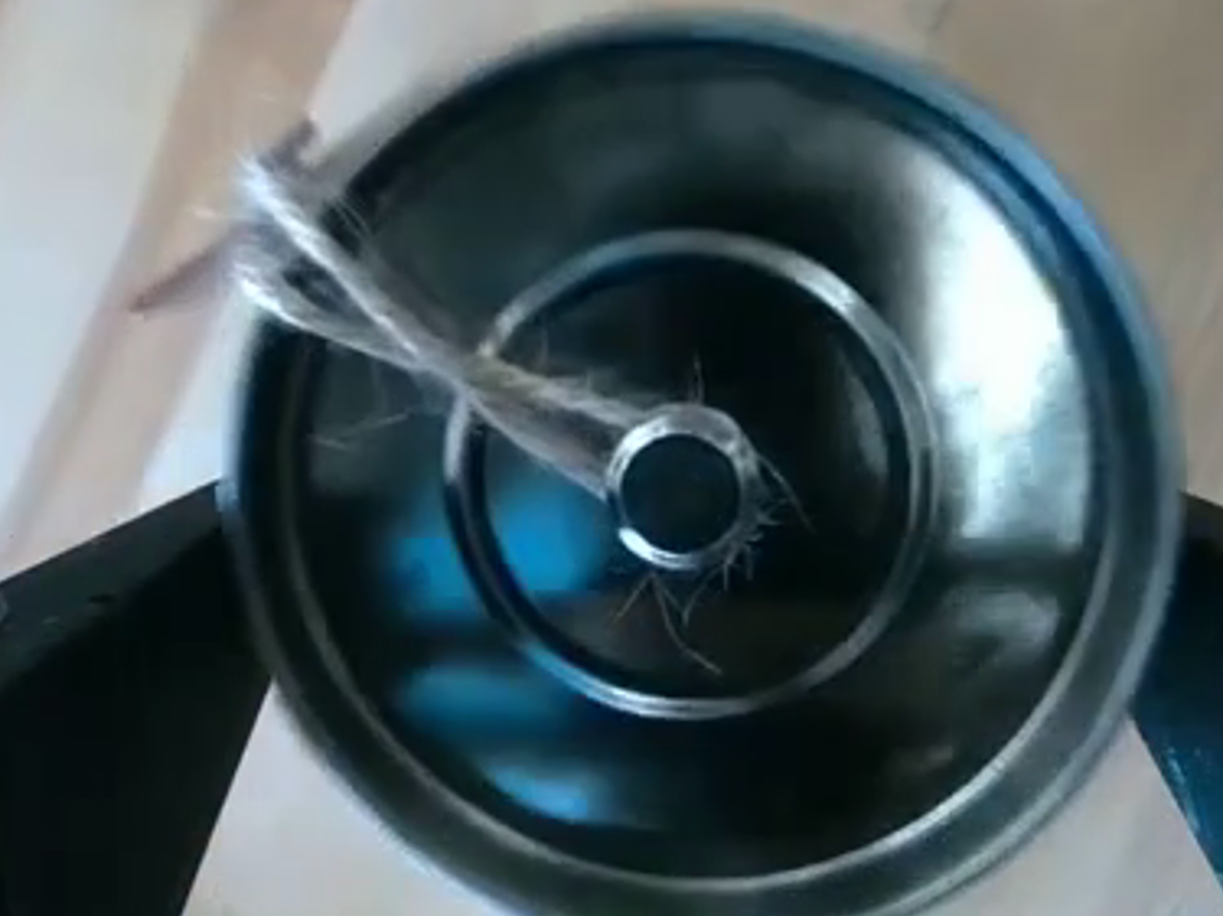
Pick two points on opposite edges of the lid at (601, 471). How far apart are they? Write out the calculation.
Real size ≈ 7.8 cm
Edges: (233, 471), (1175, 471)
Size in pixels = 1175 - 233 = 942 px
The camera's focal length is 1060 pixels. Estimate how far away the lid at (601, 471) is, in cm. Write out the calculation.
Depth = focal length * real size / size in pixels = 1060 * 7.8 / 942 = 8.8 cm
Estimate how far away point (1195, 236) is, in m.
0.163
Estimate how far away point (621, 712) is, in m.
0.092
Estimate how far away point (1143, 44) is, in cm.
16.4
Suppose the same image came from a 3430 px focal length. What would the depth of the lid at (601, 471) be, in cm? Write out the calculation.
Depth = focal length * real size / size in pixels = 3430 * 7.8 / 942 = 28.4 cm
